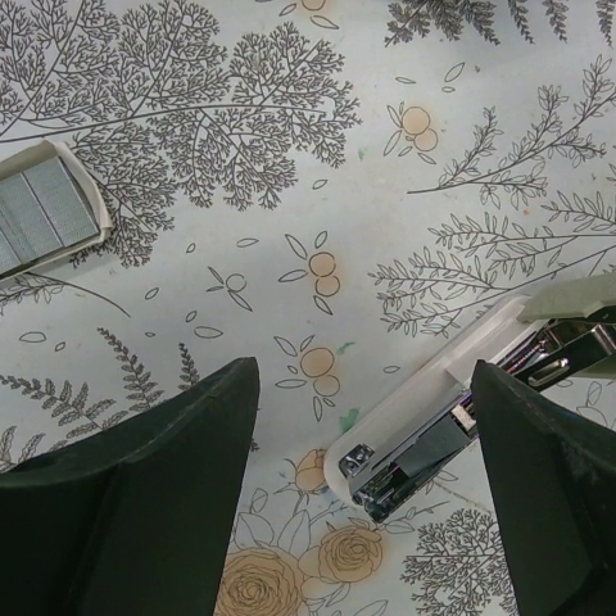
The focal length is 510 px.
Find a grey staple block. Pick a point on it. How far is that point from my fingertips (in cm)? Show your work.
Where the fingertips would meet: pixel (365, 373), depth ~ 14.9 cm
Grey staple block: pixel (50, 180), depth ~ 16.0 cm
Ahead = object depth - fingertip depth = 16.0 - 14.9 = 1.1 cm
Right of the fingertips ~ -10.1 cm
Down from the fingertips ~ -6.1 cm
Distance = sqrt(ahead**2 + right**2 + down**2) = sqrt(1.1**2 + (-10.1)**2 + (-6.1)**2) = 11.9 cm
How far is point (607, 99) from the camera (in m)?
0.19
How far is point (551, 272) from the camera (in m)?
0.20
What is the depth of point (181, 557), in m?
0.09
